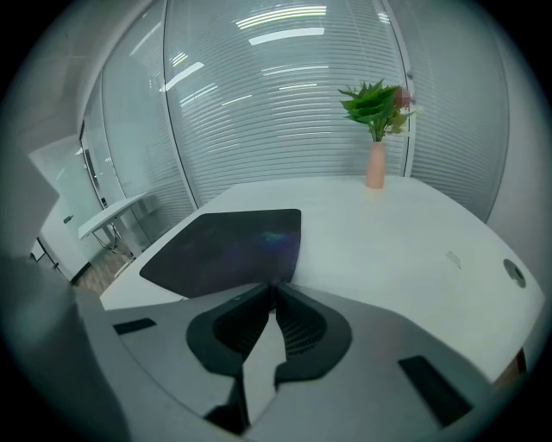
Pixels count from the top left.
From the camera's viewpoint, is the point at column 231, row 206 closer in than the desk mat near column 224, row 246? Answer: No.
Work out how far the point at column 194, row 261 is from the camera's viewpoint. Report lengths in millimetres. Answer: Around 179 mm.
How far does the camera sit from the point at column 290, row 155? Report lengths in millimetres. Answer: Around 508 mm.
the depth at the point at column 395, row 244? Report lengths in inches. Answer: Around 5.9 in.
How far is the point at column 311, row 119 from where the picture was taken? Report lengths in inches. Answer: Around 16.5 in.
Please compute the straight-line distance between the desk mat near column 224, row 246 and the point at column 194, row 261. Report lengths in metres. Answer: Around 0.053 m.
